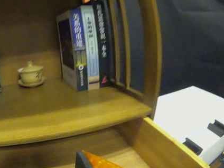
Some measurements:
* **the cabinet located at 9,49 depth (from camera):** 49 centimeters
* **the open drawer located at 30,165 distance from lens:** 30 centimeters
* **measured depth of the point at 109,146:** 40 centimeters
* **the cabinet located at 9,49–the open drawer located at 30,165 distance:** 43 centimeters
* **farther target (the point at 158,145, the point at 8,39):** The point at 8,39
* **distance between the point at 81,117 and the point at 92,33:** 25 centimeters
